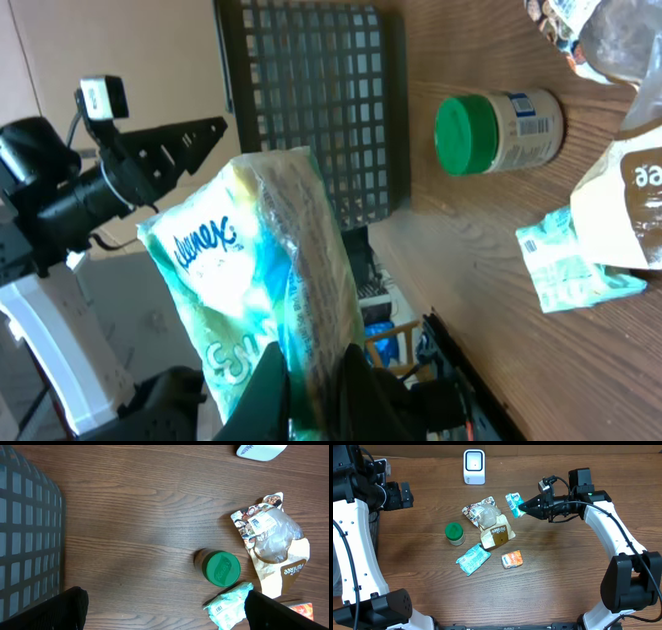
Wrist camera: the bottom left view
Relative to the end effector, the basket at column 26, row 548 falls on the left.
To be level with the basket at column 26, row 548, the gripper must still advance 11.3 centimetres.
